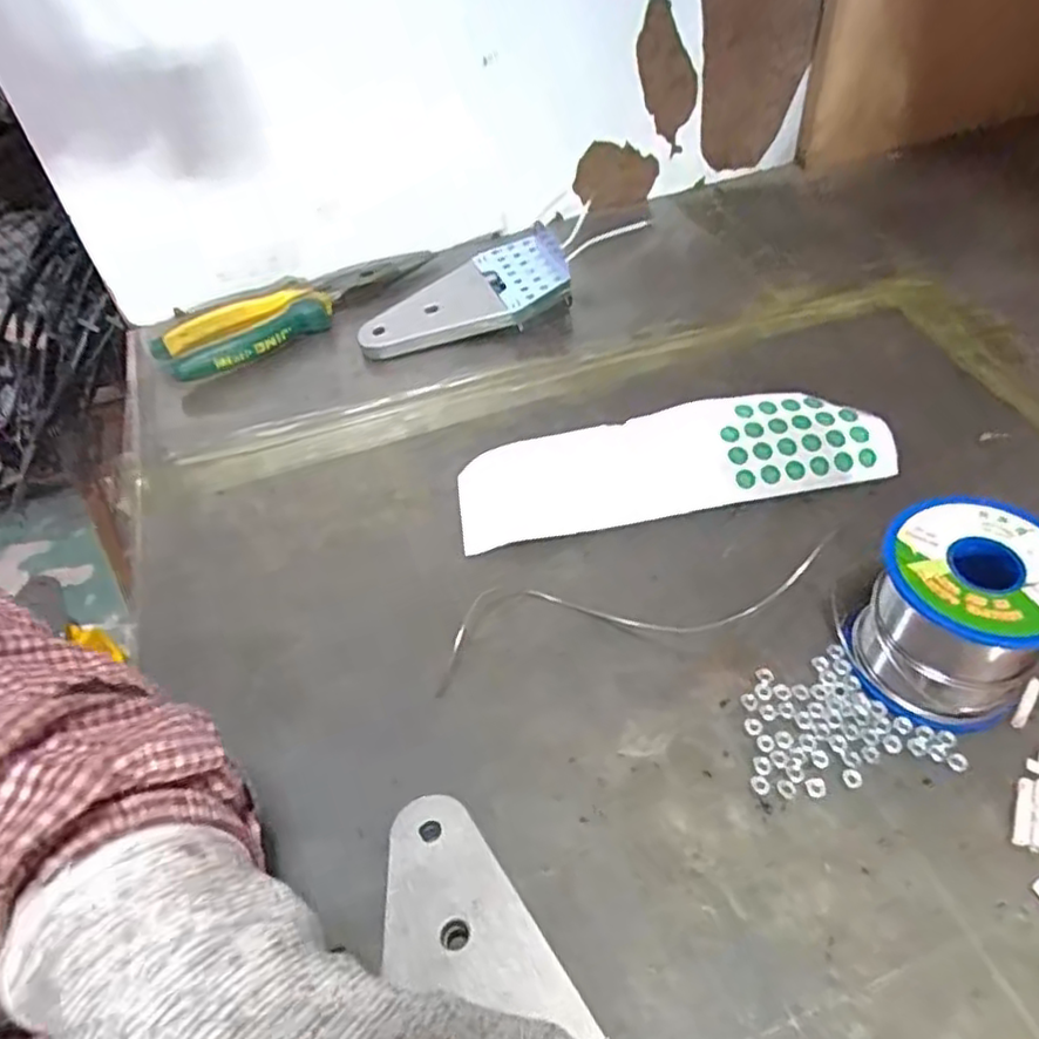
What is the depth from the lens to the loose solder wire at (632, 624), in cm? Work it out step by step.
Opposite edges: (451, 645), (817, 557)
True span across the line of sight ≈ 16.8 cm
Span in the image = √((817 − 451)² + (645 − 557)²) = 376 px
Focal length ≈ 750 px
Distance from the camera = focal length × true span ÷ span in the image = 750 × 16.8 ÷ 376 = 33.5 cm
